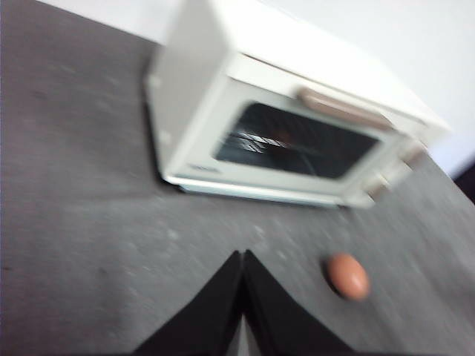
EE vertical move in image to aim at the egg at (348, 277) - Down
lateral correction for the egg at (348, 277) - Right
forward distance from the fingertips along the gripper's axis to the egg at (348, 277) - 25.0 cm
